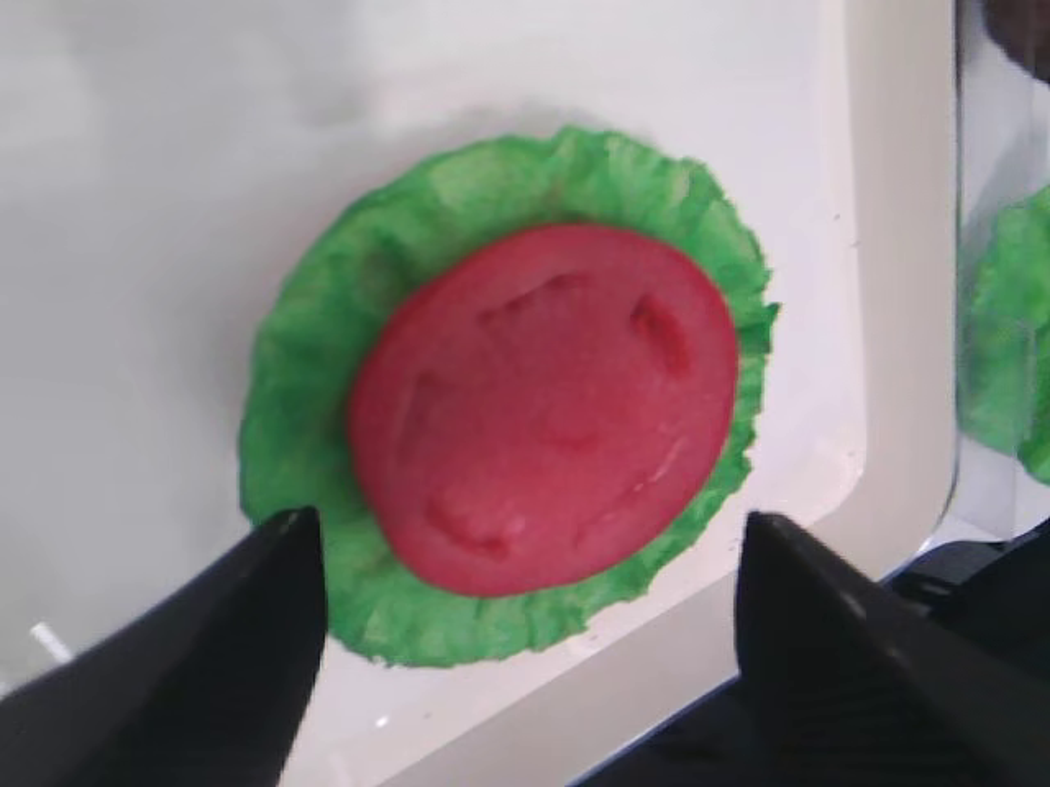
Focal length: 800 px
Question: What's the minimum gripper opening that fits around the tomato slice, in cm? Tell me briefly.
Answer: The tomato slice is approximately 8 cm in width.

